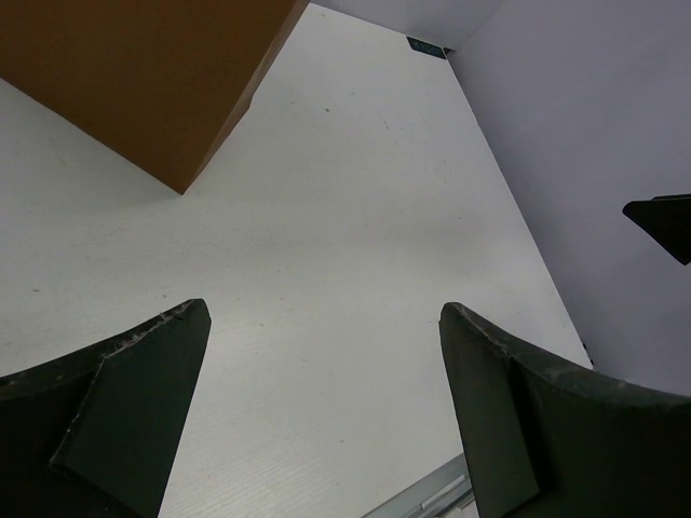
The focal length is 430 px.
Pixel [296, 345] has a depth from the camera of 43.0 cm.
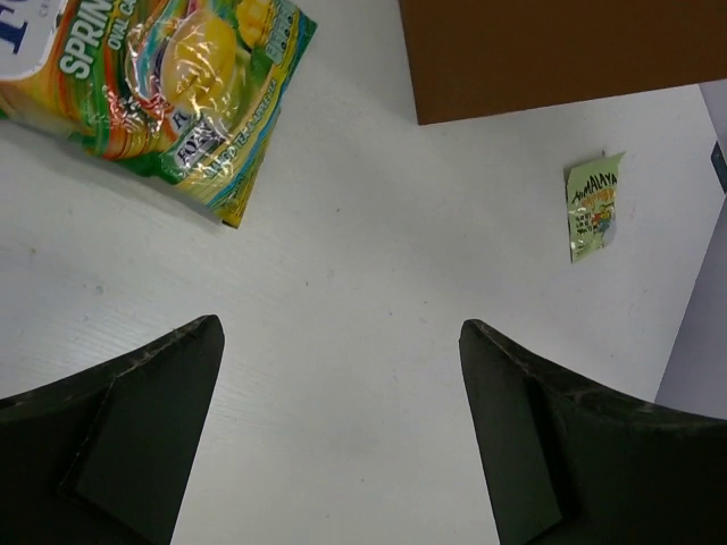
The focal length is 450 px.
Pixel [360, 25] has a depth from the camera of 29.9 cm.
